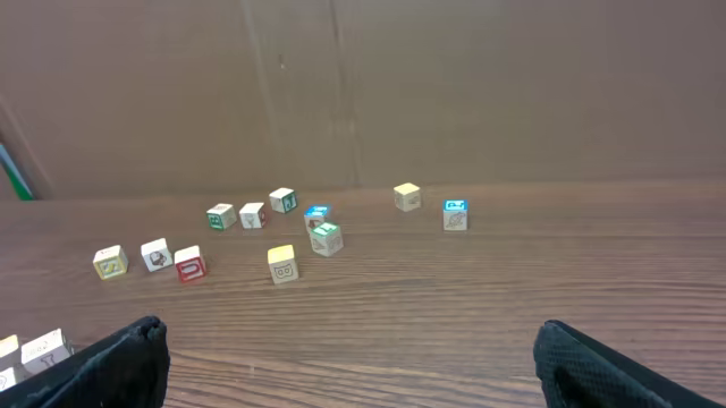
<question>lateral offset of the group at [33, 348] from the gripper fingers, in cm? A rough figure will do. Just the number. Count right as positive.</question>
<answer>-30</answer>
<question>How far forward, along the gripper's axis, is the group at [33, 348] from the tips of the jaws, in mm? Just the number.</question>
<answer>178</answer>
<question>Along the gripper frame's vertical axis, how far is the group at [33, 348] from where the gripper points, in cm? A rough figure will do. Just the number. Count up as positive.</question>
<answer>-19</answer>
